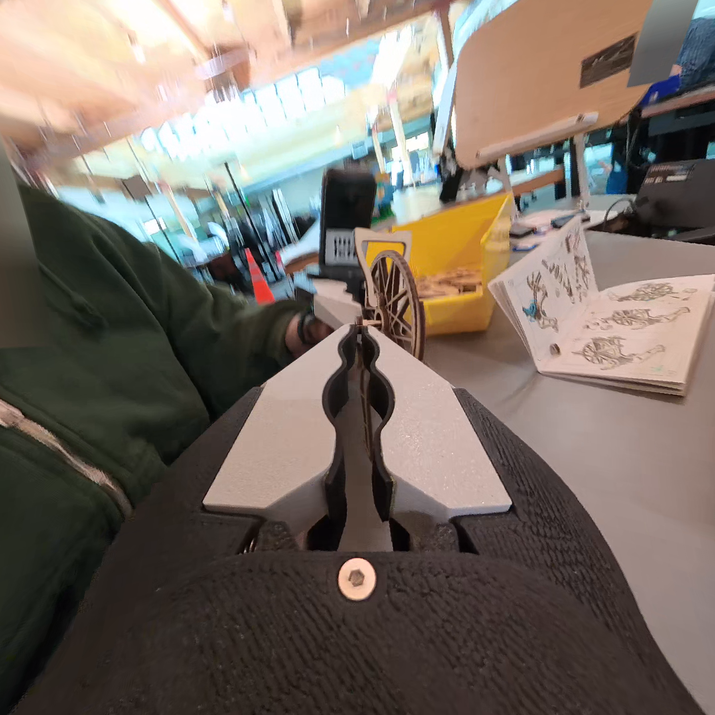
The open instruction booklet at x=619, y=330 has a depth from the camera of two hundred seventy-four millimetres.
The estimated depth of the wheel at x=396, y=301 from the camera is one hundred forty-seven millimetres.
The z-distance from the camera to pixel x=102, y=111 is four thousand six hundred ninety-two millimetres.
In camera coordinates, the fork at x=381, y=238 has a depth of one hundred fifty-four millimetres.
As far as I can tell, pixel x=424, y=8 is four thousand nine hundred fifteen millimetres from the camera.
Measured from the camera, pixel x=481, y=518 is sixty-three millimetres away.
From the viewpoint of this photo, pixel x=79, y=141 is four thousand seven hundred thirty-five millimetres away.
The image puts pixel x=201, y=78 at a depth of four thousand eight hundred eighteen millimetres.
